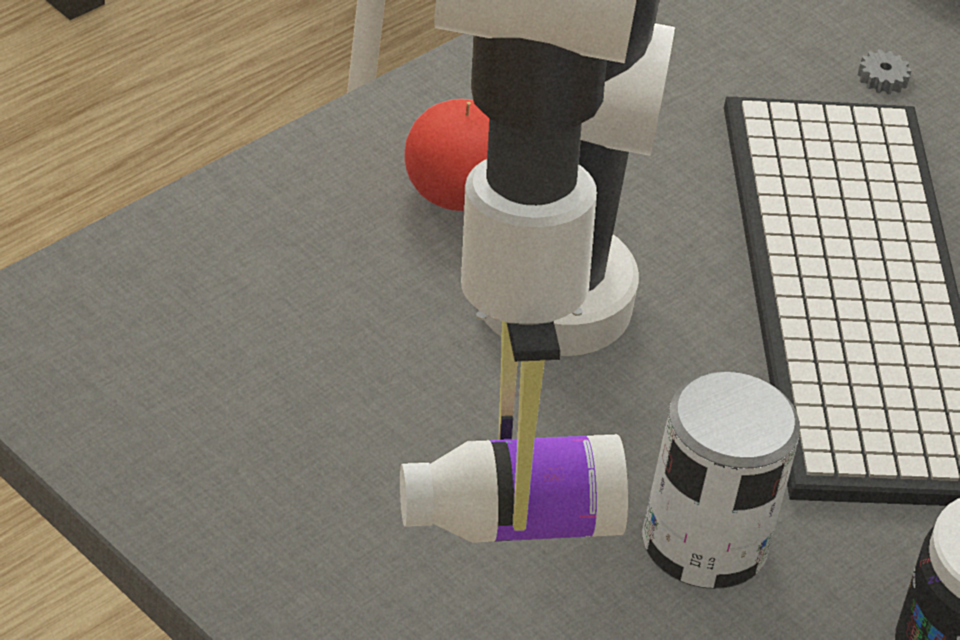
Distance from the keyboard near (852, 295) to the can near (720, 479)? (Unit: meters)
Close to 0.3m.
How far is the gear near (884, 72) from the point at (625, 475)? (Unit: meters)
approx 0.7m
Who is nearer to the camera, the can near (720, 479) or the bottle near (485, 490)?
The bottle is nearer.
